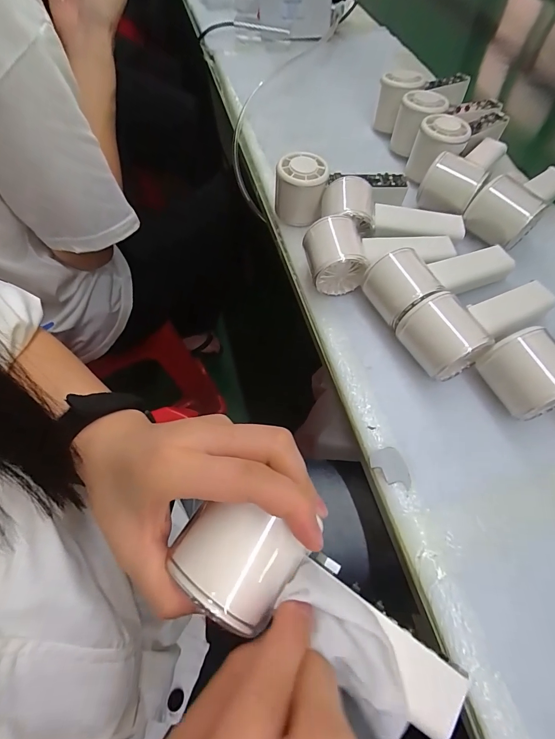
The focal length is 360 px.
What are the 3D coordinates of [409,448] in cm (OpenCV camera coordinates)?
(10.8, 6.5, 29.1)

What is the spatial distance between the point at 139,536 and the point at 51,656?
0.091m

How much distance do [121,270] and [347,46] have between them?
59.0 cm

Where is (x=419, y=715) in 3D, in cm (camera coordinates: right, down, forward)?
(6.5, 15.7, 16.1)

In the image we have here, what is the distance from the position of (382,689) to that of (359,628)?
28mm

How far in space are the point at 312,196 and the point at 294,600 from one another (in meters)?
0.384

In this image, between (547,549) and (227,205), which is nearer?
(547,549)

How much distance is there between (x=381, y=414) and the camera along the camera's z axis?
12.05 inches

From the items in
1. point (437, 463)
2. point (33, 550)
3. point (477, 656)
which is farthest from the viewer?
point (437, 463)

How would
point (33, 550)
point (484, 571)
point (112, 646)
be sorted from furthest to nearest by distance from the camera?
point (484, 571)
point (112, 646)
point (33, 550)

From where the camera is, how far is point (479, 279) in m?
0.349

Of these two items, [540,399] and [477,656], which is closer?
[477,656]

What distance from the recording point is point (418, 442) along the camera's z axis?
29.2cm

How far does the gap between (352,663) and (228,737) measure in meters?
0.065

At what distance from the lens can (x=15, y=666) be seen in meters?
0.171

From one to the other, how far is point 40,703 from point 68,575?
6.3 cm

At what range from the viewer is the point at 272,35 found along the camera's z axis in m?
0.649

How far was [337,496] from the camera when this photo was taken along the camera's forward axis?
1.136ft

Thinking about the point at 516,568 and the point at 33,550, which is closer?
the point at 33,550

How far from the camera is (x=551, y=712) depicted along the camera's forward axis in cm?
21.4

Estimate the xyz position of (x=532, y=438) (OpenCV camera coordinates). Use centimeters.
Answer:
(20.9, 5.6, 29.2)

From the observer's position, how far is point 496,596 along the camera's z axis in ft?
0.793

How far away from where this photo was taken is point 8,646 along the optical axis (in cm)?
17.1
